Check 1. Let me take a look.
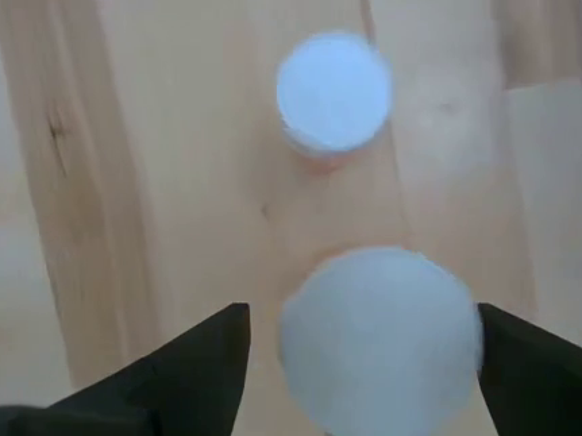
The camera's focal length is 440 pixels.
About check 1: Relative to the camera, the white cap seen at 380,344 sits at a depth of 4 inches.
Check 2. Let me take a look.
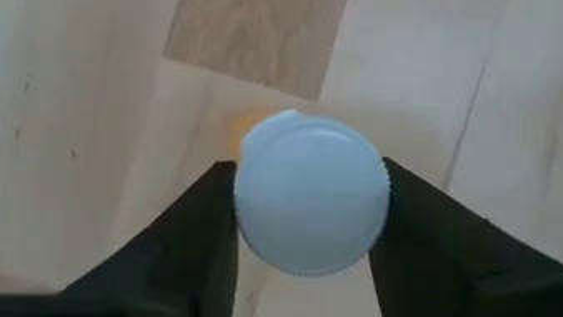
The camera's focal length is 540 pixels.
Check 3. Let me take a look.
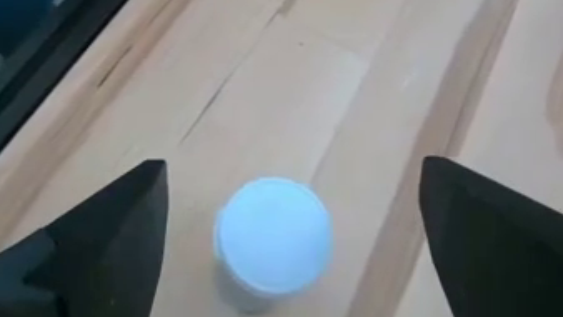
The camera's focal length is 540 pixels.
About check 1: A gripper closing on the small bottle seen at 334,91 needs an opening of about 1 inch.
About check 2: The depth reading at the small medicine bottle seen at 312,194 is 3 inches.
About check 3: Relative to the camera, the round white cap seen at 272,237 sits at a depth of 5 inches.
